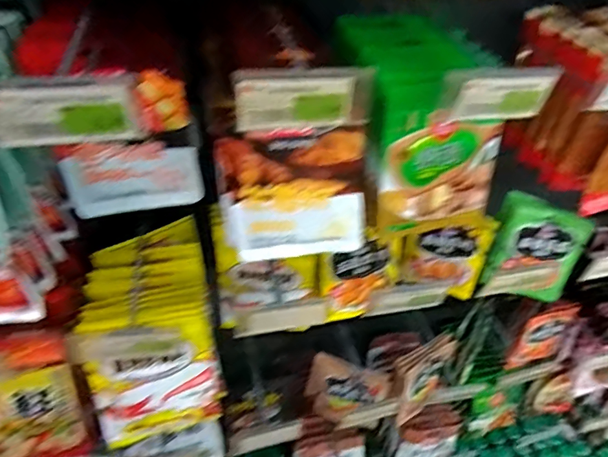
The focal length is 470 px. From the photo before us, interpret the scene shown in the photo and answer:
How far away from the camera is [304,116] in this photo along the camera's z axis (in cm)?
35.6

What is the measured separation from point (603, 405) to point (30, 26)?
1381mm

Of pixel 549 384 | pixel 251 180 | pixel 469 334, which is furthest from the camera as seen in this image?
pixel 549 384

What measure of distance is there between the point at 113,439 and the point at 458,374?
617 mm

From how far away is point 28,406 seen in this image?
0.552 meters

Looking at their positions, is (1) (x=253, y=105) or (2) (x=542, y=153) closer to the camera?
(1) (x=253, y=105)

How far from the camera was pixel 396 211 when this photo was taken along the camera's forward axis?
0.508m

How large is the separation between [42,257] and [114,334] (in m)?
0.101

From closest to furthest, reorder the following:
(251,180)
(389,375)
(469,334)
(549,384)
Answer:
(251,180) < (389,375) < (469,334) < (549,384)

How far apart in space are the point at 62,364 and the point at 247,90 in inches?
15.75

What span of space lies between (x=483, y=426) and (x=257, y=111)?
1053 millimetres

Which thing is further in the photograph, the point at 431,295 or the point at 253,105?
the point at 431,295

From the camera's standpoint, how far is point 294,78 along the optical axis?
1.079ft

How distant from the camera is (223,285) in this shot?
653 millimetres

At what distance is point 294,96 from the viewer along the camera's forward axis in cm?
34.0

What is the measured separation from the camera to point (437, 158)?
48.7cm

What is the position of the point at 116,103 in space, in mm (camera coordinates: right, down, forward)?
(-119, -80, 314)

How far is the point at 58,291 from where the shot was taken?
1.857 ft

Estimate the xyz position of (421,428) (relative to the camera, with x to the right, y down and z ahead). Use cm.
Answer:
(25.0, 42.2, 96.6)

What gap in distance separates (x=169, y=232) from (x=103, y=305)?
13.9cm

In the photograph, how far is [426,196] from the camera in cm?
50.7

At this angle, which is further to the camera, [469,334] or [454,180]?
[469,334]

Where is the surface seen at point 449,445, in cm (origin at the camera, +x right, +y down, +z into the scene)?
(32.6, 48.1, 100.8)
